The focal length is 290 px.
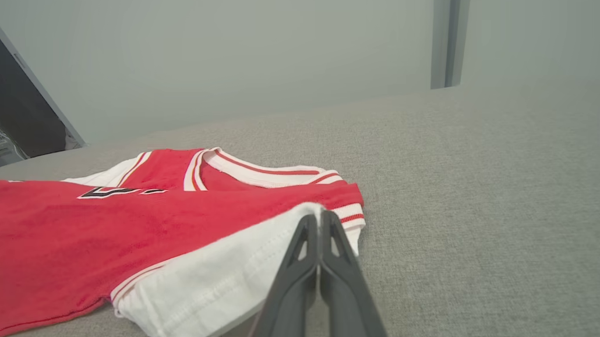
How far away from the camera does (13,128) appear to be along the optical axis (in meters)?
1.011

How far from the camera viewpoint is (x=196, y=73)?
672 millimetres

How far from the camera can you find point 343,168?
0.246m

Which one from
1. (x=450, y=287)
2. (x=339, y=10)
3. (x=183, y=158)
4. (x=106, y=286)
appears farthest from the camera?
(x=339, y=10)

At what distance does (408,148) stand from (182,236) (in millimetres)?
194

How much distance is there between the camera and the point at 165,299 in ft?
0.452

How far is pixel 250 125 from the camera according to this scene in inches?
14.64

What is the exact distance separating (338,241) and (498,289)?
112 mm

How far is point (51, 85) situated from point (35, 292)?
2.503ft

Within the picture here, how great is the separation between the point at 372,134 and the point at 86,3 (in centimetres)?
68.4

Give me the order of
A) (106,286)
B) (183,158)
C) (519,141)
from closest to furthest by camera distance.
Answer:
1. (106,286)
2. (519,141)
3. (183,158)

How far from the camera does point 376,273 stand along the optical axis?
16.1cm

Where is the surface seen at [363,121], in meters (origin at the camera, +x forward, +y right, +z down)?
(0.317, 0.070, -0.052)

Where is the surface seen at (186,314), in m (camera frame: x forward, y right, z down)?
(0.133, -0.052, 0.068)

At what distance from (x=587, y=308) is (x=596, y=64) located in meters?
0.724

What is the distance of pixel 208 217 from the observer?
19.3 cm

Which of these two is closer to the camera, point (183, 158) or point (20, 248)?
point (20, 248)

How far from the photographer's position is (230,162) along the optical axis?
281 millimetres

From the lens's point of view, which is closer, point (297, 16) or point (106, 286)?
point (106, 286)

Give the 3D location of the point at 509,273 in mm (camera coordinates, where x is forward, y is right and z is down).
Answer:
(145, 111, 56)

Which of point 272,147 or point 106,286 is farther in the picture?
point 272,147

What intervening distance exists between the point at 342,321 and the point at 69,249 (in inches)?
8.47

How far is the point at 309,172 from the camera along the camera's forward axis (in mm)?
233
